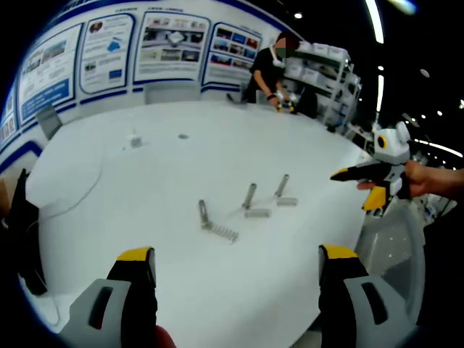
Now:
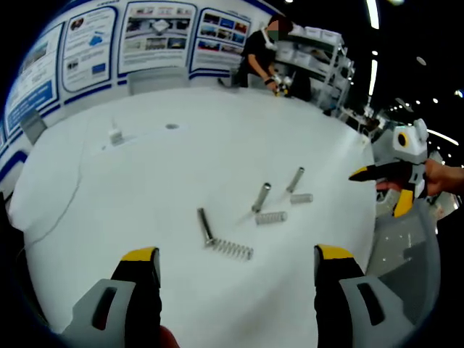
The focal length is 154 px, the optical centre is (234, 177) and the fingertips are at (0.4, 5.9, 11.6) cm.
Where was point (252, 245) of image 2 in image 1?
[239, 231]
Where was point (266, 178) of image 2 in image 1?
[255, 180]
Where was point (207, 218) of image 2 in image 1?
[205, 207]
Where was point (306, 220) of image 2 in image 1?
[289, 218]
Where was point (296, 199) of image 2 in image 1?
[282, 201]
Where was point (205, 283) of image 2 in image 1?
[198, 255]
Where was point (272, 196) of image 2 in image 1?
[261, 197]
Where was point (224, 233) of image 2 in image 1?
[218, 219]
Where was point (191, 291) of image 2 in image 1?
[186, 259]
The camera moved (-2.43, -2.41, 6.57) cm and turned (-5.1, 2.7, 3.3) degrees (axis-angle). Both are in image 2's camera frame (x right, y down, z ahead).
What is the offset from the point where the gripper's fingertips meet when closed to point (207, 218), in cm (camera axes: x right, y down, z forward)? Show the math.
In image 1: (205, 207)
Lens distortion: small
Without the rotation = (205, 207) rotated by (5.1, -2.7, -3.3) degrees = (199, 195)
Disparity in y = 195 - 218 = -23 px
Pixels from centre = 195 - 177 = 18 px
Depth = (focal length × move down - pixels from centre × move ahead) / disparity = (154 × (-2.41) - 18 × 6.57) / (-23) = (-371.14 - 118.26) / (-23) = -489.4 / (-23) = 21.3 cm
Right of the camera ≈ -3.9 cm
Down from the camera ≈ 5.9 cm
Offset = (right, down, depth) - fingertips = (-3.9, 5.9, 21.3) - (0.4, 5.9, 11.6) = (-4.3, 0.0, 9.7) cm
Is that point where the fingertips would close? no
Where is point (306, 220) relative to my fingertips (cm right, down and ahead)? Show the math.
In image 1: (289, 218)
Lens distortion: too large to triangulate
Estimated depth ≈ 25.0 cm
Right of the camera ≈ 13.0 cm
Down from the camera ≈ 7.7 cm
Offset = (right, down, depth) - fingertips = (13.0, 7.7, 25.0) - (0.4, 5.9, 11.6) = (12.6, 1.8, 13.4) cm
Is that point where the fingertips would close? no
